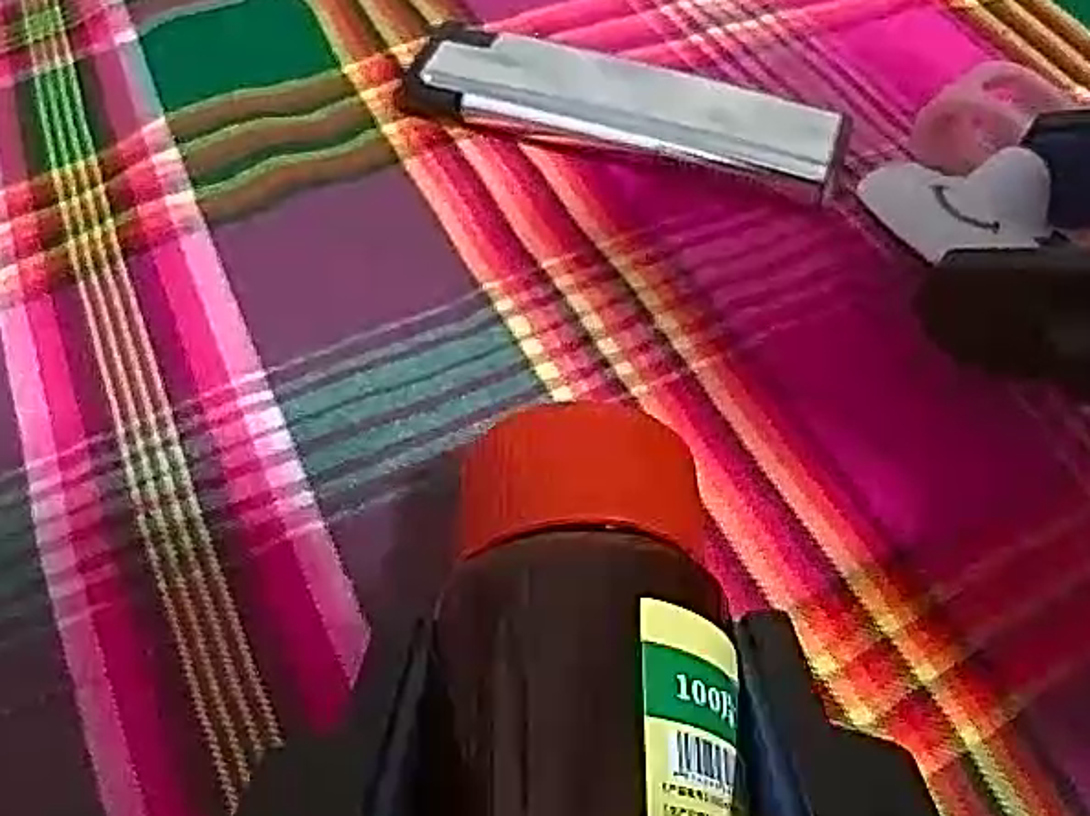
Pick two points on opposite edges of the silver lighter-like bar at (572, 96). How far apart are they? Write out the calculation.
True size ~ 7.8 cm
Edges: (411, 63), (840, 153)
Apparent size = sqrt((840 - 411)**2 + (153 - 63)**2) = 438 px
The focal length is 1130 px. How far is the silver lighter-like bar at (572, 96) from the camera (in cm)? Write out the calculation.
Distance from the camera = focal length * true size / apparent size = 1130 * 7.8 / 438 = 20.1 cm
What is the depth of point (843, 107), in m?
0.210
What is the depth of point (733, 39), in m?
0.223
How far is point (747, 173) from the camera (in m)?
0.188
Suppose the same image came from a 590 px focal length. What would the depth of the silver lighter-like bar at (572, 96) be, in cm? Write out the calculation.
Distance from the camera = focal length * true size / apparent size = 590 * 7.8 / 438 = 10.5 cm
